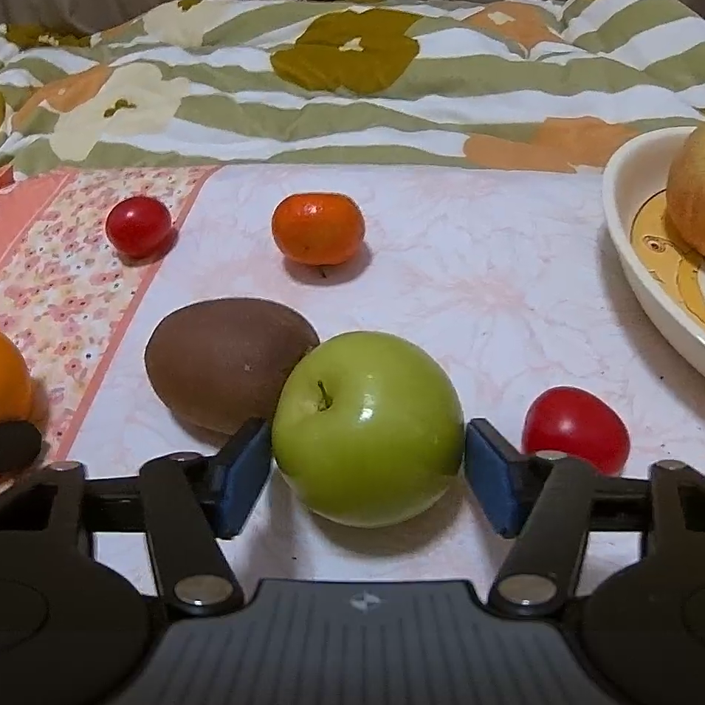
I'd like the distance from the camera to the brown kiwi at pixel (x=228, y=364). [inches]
6.6 inches
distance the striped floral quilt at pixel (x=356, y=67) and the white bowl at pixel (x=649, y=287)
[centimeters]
72.9 centimeters
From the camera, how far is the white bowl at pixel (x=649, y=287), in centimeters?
17.4 centimeters
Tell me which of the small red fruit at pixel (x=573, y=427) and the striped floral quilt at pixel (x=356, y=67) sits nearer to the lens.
the small red fruit
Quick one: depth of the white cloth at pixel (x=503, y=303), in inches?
8.7 inches
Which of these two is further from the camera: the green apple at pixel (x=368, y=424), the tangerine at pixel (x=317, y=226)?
the tangerine
